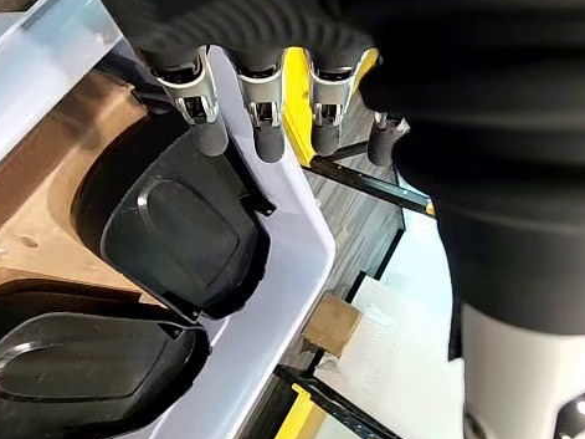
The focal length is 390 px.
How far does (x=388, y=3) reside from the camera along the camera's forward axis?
55mm

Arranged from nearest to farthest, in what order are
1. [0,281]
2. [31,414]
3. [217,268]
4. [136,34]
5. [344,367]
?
[136,34] < [0,281] < [31,414] < [217,268] < [344,367]

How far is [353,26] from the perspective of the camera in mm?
67

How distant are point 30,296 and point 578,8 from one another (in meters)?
0.28

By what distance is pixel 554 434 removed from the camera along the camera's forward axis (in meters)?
0.07

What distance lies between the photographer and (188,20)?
0.277 ft

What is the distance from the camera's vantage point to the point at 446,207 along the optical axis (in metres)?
0.06

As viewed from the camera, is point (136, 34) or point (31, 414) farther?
point (31, 414)

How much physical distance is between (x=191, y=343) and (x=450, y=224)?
406mm

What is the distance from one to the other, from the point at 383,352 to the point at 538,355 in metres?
1.72

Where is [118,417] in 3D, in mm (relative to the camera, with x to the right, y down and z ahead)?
(-160, 182, 350)

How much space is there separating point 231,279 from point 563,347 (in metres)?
0.41

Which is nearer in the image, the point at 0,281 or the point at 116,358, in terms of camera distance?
the point at 0,281

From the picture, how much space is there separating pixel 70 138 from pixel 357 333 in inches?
61.59

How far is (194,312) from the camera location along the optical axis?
0.36 m

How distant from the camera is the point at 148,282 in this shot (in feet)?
1.05

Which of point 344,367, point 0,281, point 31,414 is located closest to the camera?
point 0,281

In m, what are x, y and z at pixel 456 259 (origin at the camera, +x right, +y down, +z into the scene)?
(0.028, 0.007, 0.066)

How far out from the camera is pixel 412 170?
6.7cm

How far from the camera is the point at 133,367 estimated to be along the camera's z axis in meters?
0.35

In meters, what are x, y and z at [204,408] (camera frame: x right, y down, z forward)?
(-0.104, 0.224, 0.449)

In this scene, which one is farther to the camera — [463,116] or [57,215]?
[57,215]

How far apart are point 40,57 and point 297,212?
32.3 cm
